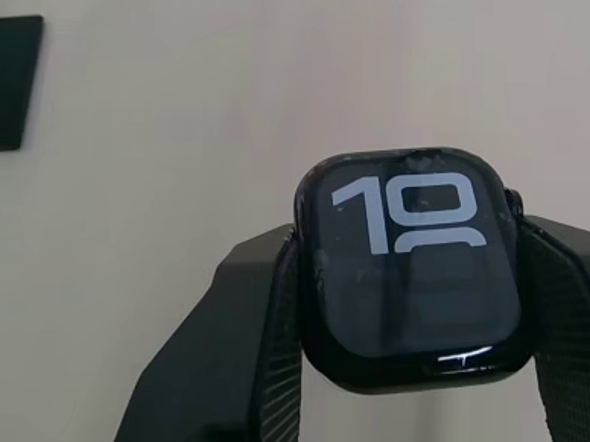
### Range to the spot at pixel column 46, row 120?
19.1 centimetres.

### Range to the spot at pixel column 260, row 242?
9.3 centimetres.

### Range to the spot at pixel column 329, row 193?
9.6 centimetres.

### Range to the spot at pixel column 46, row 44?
20.5 centimetres.

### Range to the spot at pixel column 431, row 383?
8.3 centimetres.

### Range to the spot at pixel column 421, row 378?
8.2 centimetres.

